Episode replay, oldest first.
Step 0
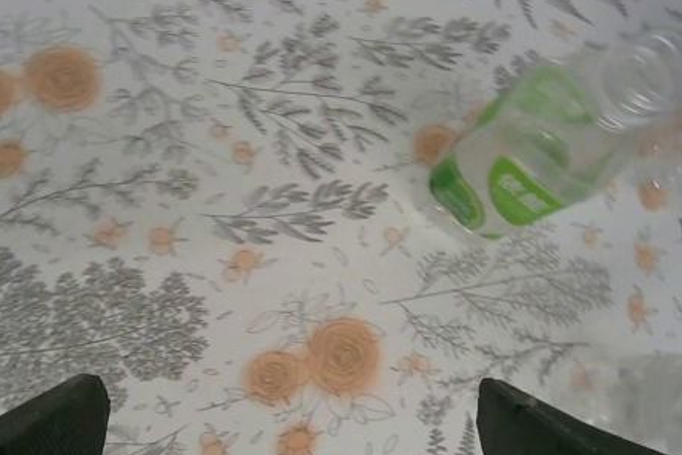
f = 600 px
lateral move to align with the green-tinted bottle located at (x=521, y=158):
Right: 102 millimetres.
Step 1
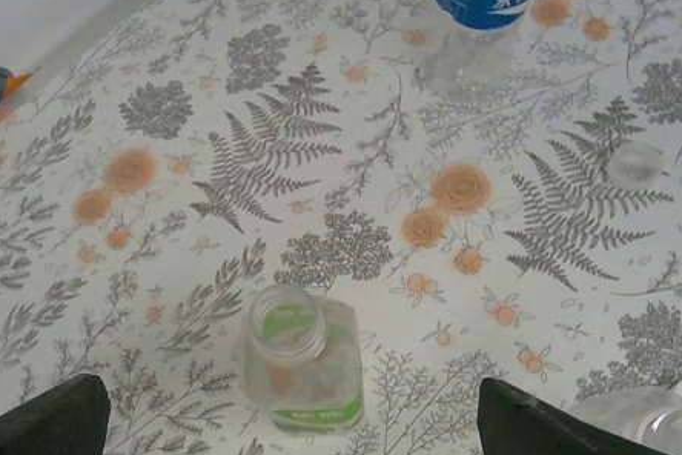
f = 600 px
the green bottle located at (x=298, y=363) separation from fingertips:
107 millimetres.
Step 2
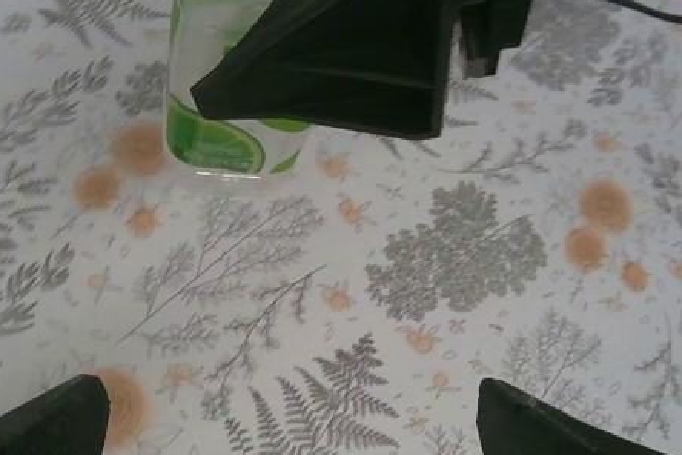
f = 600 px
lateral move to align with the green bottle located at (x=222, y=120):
Left: 24 millimetres.
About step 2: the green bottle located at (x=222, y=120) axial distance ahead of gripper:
103 millimetres.
